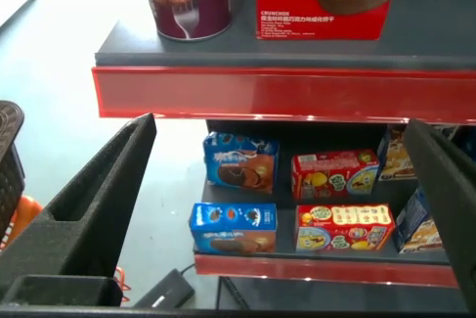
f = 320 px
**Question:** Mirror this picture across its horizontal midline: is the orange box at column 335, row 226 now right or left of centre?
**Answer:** right

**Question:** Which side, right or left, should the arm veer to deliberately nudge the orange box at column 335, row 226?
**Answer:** right

